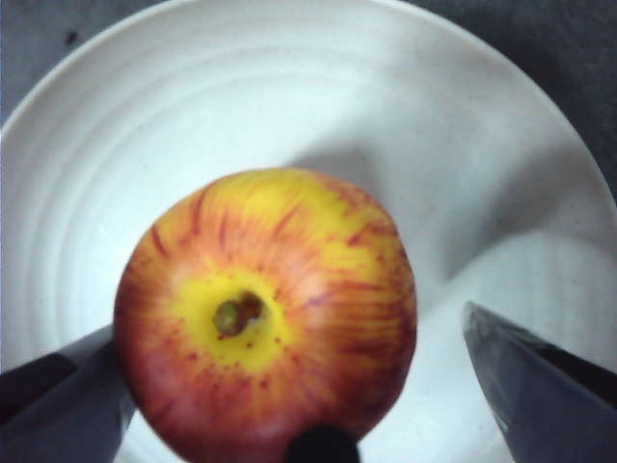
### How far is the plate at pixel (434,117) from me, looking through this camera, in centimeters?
13.8 centimeters

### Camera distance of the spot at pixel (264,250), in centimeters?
8.5 centimeters

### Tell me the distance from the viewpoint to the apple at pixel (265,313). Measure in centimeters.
8.7 centimeters

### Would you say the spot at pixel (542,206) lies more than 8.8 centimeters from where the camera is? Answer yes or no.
yes

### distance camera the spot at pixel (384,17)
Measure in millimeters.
126 millimeters

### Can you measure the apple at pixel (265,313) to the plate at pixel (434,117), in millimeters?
87 millimeters

